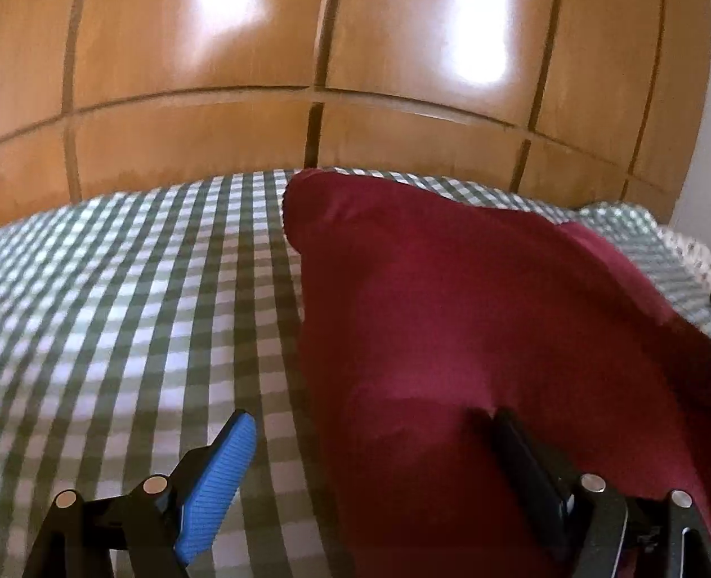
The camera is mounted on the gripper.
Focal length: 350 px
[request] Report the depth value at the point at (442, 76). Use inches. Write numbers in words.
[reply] Eighteen inches
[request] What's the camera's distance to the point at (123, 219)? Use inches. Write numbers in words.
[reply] Thirteen inches
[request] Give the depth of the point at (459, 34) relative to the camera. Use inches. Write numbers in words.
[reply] Sixteen inches
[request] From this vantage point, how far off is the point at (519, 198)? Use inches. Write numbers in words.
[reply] Twenty-one inches
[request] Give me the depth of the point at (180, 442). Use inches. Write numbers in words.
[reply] Five inches
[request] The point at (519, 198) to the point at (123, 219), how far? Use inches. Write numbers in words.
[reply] Twenty-three inches
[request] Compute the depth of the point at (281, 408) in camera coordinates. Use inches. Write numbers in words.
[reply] Six inches
